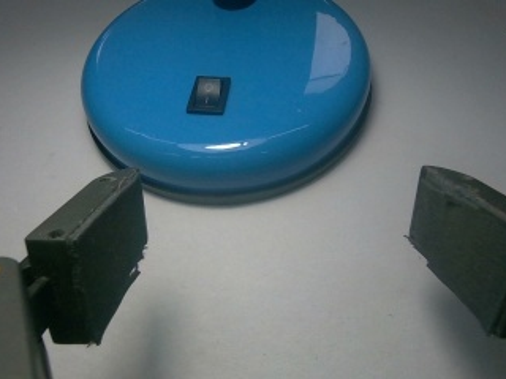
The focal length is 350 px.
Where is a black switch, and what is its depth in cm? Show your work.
Location: (207, 93)
Edges: (192, 93), (226, 97)
Apparent size = √((226 − 192)² + (97 − 93)²) = 34 px
True size ≈ 1.4 cm
Depth = focal length × true size ÷ apparent size = 350 × 1.4 ÷ 34 = 14.4 cm
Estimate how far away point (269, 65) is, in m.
0.15
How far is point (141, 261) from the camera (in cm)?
13.0
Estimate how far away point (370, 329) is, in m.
0.11
